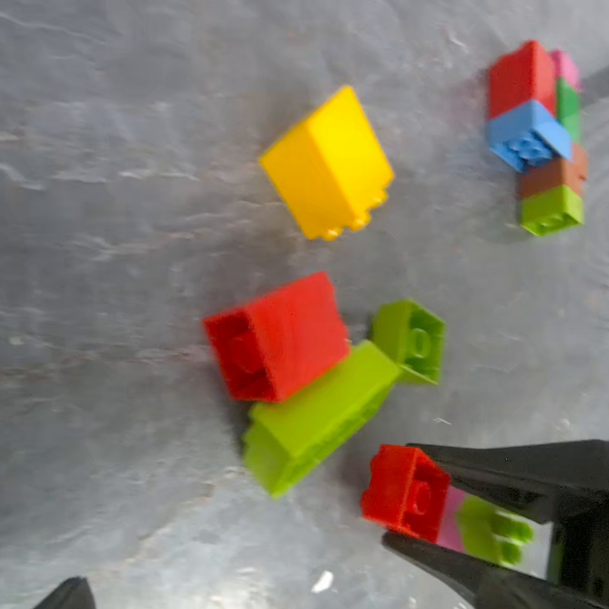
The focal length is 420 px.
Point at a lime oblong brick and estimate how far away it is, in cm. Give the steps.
Position in the image: (317, 414)
Edge pixels: (247, 467), (382, 353)
Span in pixels = √((382 − 247)² + (467 − 353)²) = 177 px
Real span ≈ 6.9 cm
Depth = focal length × real span ÷ span in pixels = 420 × 6.9 ÷ 177 = 16.4 cm
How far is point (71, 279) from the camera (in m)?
0.131
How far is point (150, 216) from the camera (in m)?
0.147
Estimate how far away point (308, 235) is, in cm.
19.0
